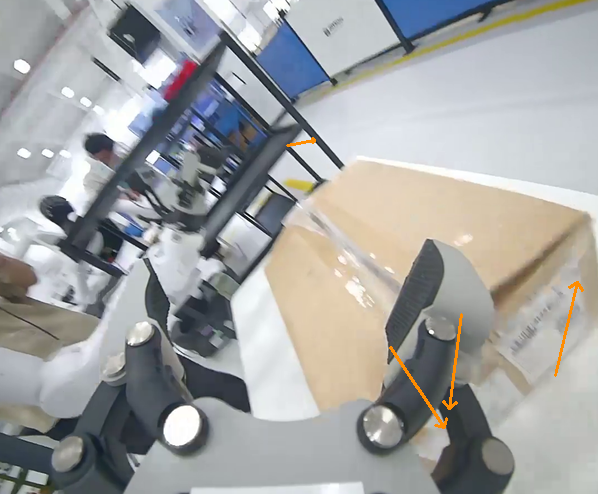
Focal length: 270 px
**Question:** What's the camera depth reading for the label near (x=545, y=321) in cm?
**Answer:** 19.8 centimeters

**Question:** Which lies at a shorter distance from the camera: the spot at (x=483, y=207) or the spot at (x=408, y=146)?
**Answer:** the spot at (x=483, y=207)

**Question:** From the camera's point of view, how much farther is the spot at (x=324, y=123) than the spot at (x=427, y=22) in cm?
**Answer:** 102.4 centimeters

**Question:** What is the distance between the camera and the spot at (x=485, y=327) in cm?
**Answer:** 8.3 centimeters

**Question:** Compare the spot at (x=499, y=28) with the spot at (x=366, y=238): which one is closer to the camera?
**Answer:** the spot at (x=366, y=238)

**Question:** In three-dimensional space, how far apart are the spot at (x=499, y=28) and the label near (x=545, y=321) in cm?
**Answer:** 242.0 centimeters

